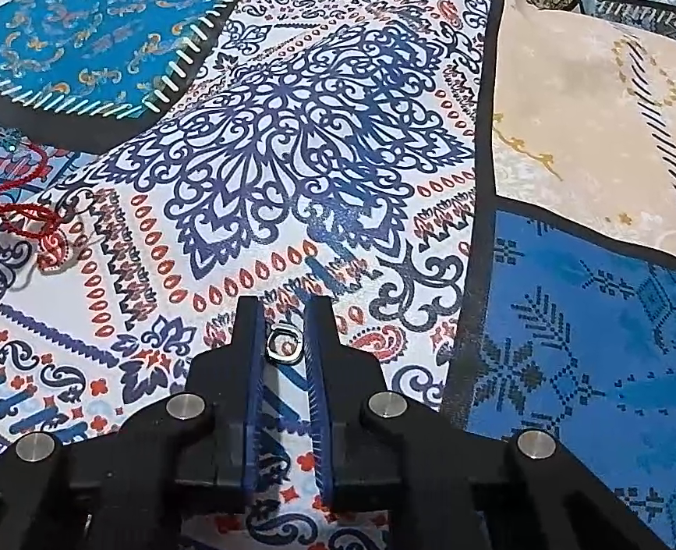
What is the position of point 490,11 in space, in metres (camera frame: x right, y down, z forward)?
(0.082, -0.129, 0.210)

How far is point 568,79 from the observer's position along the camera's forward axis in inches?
8.28

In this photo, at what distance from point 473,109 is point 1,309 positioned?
190mm

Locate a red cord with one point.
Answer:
(10, 186)

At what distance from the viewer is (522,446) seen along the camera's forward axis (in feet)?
0.242

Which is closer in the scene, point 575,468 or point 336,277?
point 575,468

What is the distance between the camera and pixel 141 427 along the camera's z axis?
0.242 feet

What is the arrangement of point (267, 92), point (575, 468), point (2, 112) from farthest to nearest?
point (2, 112) > point (267, 92) > point (575, 468)

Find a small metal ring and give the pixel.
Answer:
(284, 342)

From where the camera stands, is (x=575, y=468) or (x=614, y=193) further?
(x=614, y=193)

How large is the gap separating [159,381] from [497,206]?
113mm

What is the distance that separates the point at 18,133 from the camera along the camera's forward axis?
0.226 meters

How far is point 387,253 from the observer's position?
0.137 m

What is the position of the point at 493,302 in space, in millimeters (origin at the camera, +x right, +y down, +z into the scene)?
(43, 9, 130)

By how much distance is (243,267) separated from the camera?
0.445 feet

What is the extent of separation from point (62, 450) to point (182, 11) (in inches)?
11.33

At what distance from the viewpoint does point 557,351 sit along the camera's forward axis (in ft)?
0.404

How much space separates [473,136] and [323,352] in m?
0.116

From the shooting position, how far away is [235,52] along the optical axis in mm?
249
